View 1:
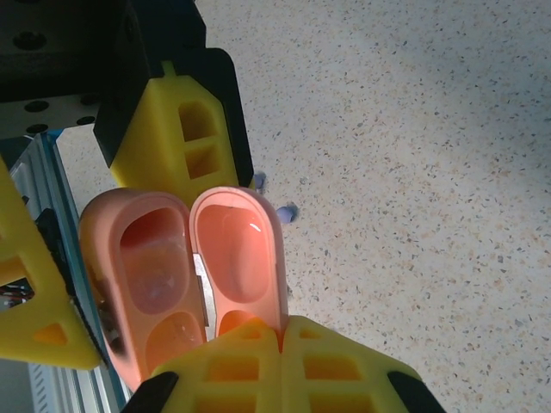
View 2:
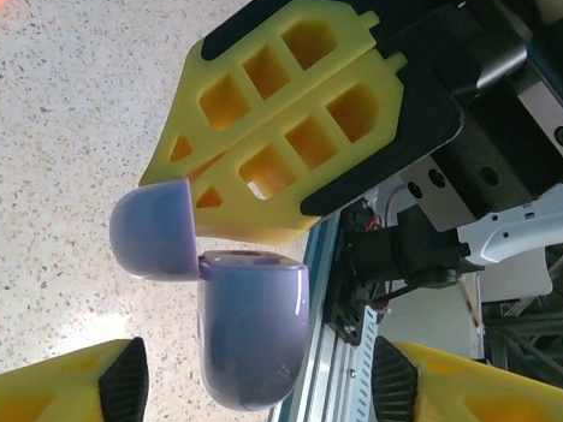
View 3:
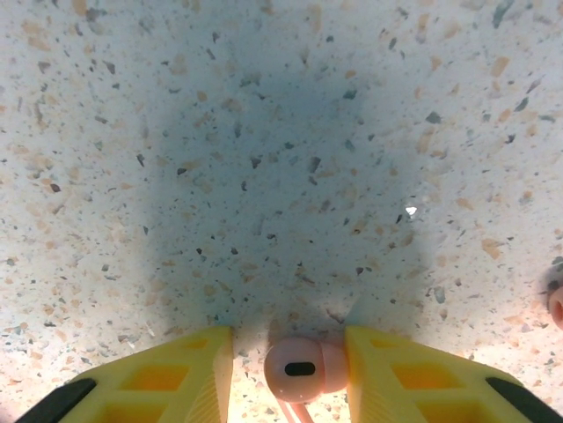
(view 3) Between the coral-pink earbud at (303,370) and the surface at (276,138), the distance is 5cm.
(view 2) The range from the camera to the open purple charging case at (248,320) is 9cm.
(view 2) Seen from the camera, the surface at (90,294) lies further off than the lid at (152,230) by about 20cm.
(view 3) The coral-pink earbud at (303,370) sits 8cm from the camera.
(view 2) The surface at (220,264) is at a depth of 9cm.
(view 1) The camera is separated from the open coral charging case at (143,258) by 9cm.
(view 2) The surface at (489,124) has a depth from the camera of 13cm.
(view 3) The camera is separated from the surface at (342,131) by 7cm.
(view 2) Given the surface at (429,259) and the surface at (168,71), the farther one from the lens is the surface at (429,259).
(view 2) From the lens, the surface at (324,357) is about 49cm away.
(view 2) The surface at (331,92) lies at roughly 10cm from the camera.
